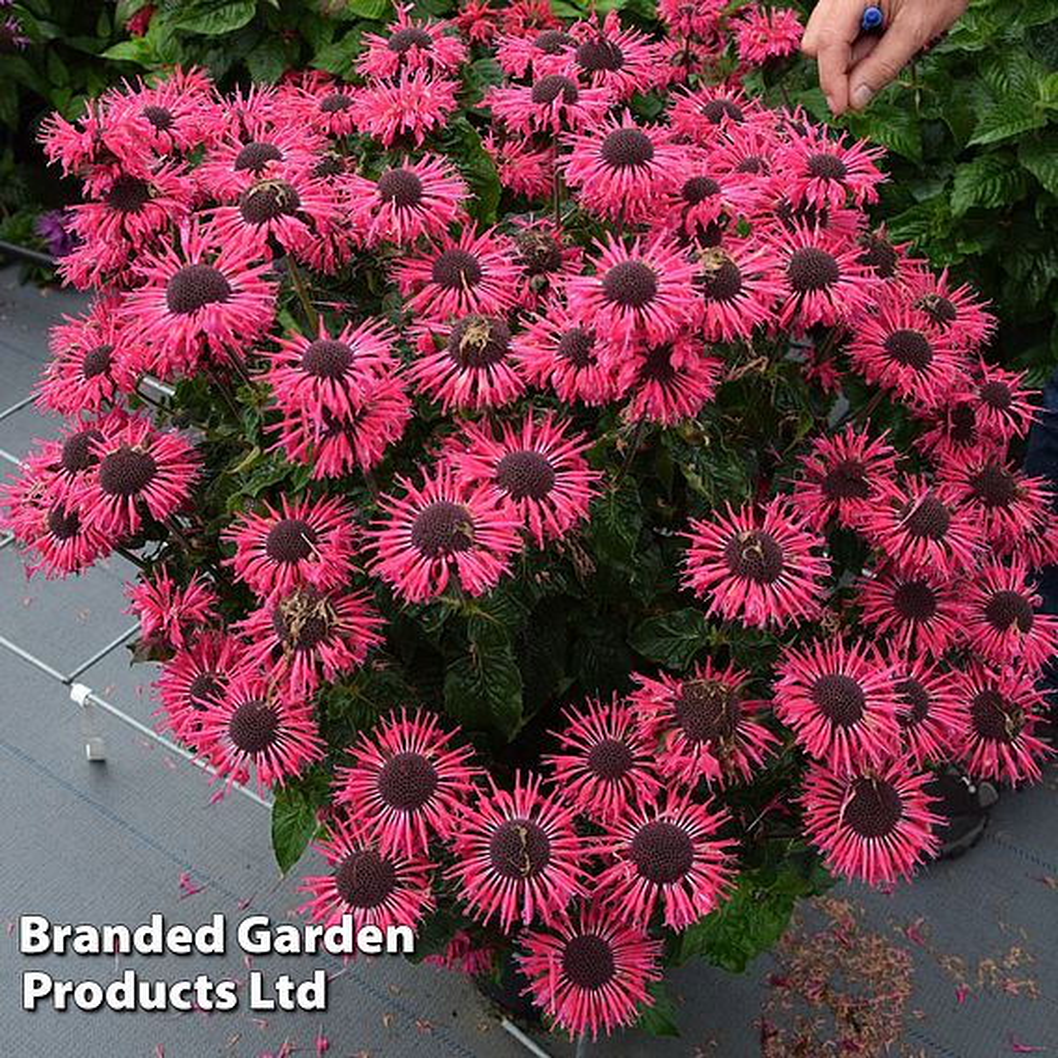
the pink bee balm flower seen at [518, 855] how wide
64 millimeters.
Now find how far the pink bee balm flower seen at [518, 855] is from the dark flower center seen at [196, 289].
288 millimeters.
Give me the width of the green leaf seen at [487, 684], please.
35 millimeters.
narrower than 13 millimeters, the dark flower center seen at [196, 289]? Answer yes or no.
No.
